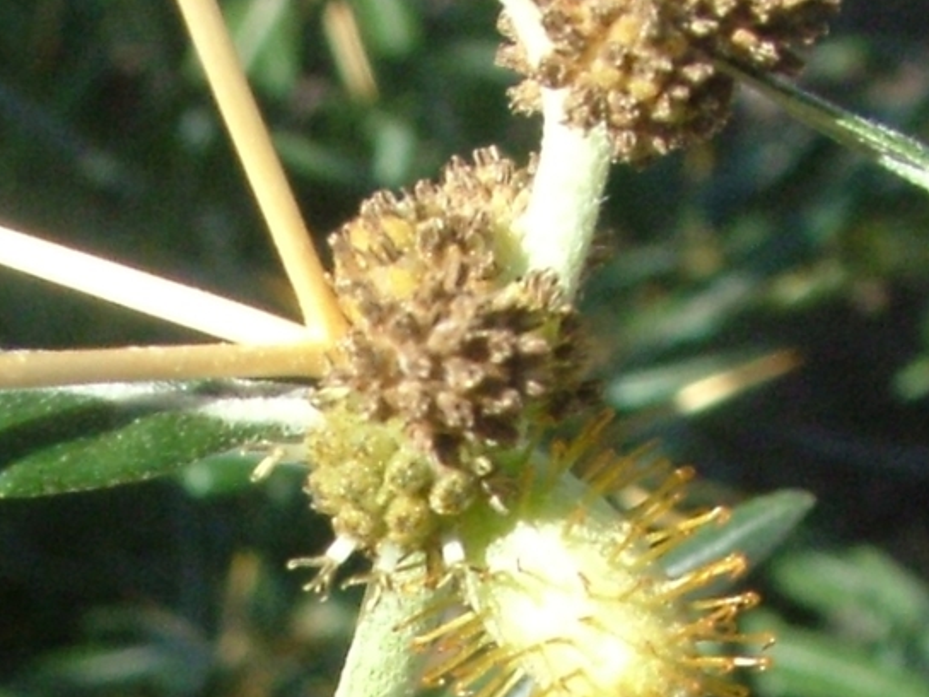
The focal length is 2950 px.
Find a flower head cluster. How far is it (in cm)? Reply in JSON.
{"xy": [439, 354], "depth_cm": 7.8}
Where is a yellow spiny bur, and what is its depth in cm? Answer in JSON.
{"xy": [593, 620], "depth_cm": 7.9}
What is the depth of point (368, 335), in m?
0.079
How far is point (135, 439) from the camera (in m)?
0.083
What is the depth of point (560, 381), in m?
0.081
